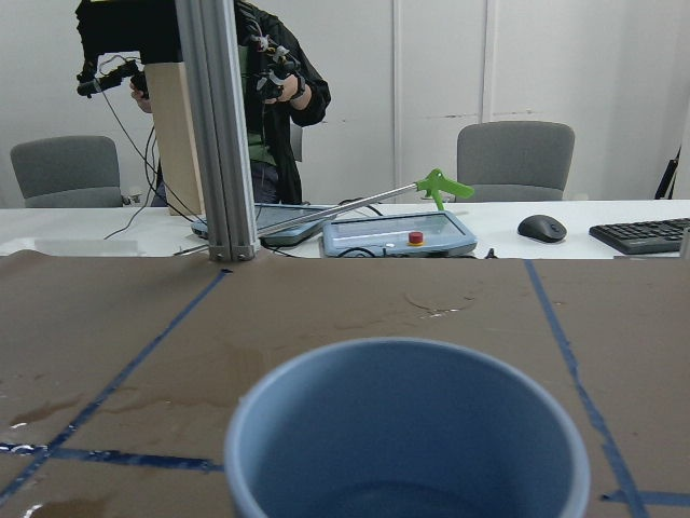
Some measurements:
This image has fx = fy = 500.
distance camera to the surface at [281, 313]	0.55 metres
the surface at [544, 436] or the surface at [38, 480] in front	the surface at [544, 436]
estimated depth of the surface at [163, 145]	1.32 metres
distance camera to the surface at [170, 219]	1.32 metres
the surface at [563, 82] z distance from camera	2.31 metres
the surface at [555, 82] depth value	2.32 metres
